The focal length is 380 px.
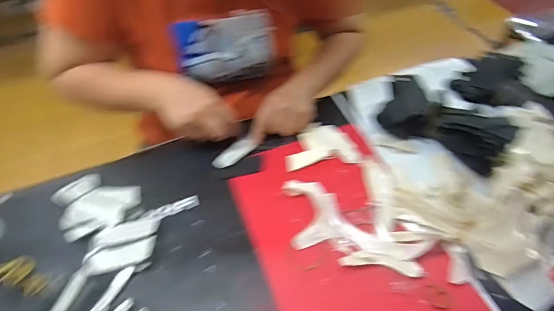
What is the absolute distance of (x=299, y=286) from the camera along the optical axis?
449mm

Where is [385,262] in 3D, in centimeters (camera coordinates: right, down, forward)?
(13.6, 13.2, 45.8)

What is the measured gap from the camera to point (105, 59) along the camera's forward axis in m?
0.634

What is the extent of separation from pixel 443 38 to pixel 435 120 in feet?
5.668

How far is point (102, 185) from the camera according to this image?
0.566m

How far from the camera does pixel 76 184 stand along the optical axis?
56.5cm

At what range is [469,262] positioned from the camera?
44.4 centimetres

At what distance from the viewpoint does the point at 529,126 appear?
1.693ft

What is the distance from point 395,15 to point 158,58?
1894mm

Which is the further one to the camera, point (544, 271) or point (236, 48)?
point (236, 48)

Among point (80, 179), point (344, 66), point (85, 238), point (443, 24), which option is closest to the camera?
point (85, 238)

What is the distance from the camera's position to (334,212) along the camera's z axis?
50.5cm

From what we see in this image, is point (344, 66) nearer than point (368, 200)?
No

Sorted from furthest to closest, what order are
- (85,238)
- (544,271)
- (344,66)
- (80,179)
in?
(344,66)
(80,179)
(85,238)
(544,271)

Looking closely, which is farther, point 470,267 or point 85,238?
point 85,238

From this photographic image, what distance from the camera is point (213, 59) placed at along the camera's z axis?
2.025 feet

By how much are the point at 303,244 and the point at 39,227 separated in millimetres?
338

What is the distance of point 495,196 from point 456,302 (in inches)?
6.02

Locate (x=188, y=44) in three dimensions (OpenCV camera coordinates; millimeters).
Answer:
(-134, -173, 601)

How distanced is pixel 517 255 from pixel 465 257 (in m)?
0.062

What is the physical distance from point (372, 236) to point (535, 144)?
0.269 meters

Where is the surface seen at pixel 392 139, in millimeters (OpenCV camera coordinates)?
(187, -26, 585)

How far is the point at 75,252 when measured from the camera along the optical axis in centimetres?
50.7
